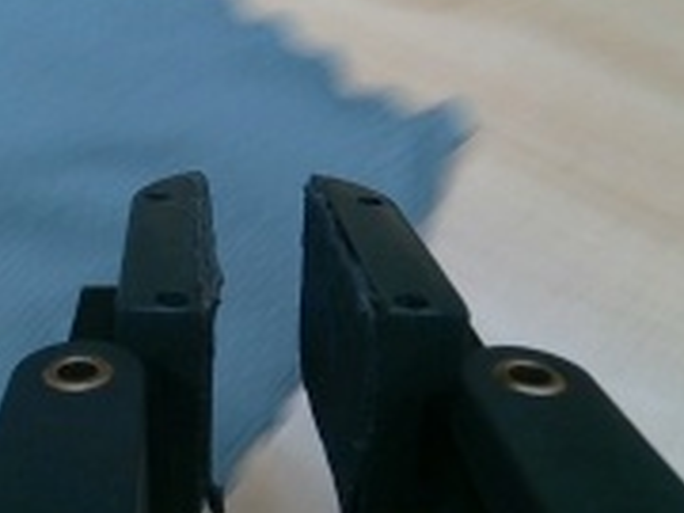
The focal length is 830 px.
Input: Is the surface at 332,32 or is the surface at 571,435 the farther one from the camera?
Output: I'd go with the surface at 332,32.
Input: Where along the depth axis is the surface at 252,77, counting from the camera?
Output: Looks like 16.6 cm.
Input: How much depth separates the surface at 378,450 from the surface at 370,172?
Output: 8.1 cm more distance.
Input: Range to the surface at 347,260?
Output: I'd estimate 8.7 cm.
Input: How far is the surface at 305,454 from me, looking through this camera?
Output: 13.4 cm or so.
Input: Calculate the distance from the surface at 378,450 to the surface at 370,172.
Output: roughly 8.8 cm
